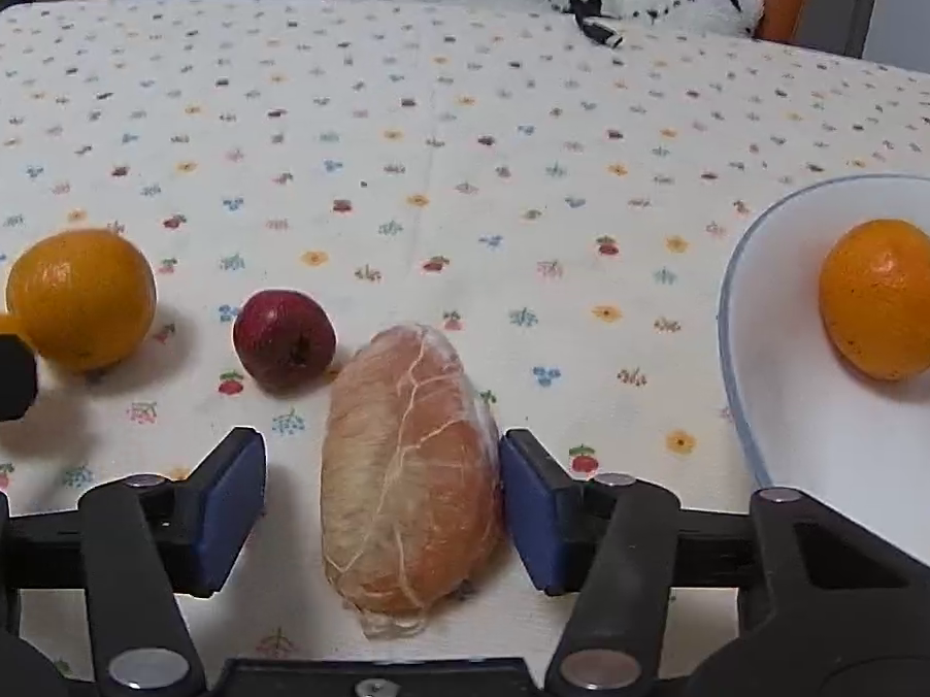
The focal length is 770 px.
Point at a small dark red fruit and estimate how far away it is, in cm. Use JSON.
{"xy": [283, 332], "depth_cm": 18.1}
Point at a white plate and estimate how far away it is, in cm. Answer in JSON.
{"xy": [878, 454], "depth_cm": 15.9}
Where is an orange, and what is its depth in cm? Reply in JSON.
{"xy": [890, 295], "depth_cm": 16.2}
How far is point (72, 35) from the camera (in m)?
0.417
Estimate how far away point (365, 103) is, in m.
0.327
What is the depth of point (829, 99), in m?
0.353
